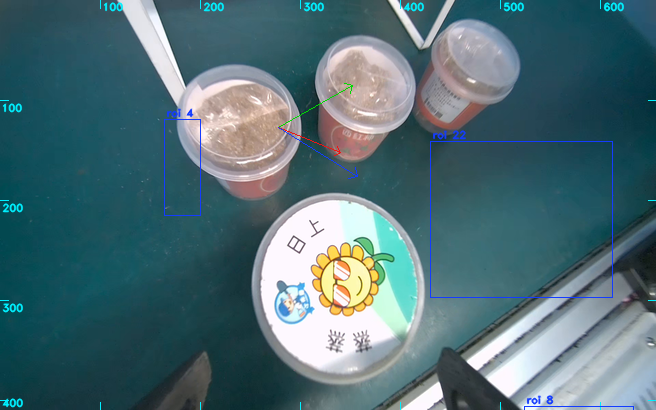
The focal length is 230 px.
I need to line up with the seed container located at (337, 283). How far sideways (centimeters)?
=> 0.6 cm to the right.
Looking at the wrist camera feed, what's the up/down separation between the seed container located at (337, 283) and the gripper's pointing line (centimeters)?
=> 1.6 cm up.
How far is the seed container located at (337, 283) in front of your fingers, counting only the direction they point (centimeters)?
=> About 2.0 cm.
